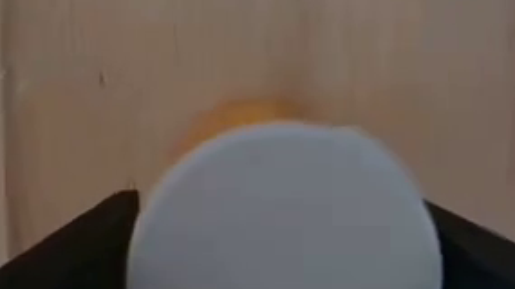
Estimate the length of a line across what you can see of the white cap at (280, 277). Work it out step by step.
Actual size ~ 4.4 cm
Endpoints: (129, 277), (440, 277)
Size in the image = 440 - 129 = 311 px
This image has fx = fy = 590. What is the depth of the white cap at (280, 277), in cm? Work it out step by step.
Distance from the camera = focal length * actual size / size in the image = 590 * 4.4 / 311 = 8.3 cm
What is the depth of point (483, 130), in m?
0.15
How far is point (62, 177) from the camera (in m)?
0.15
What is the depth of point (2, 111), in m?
0.14
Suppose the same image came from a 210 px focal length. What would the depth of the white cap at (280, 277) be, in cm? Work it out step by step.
Distance from the camera = focal length * actual size / size in the image = 210 * 4.4 / 311 = 3.0 cm
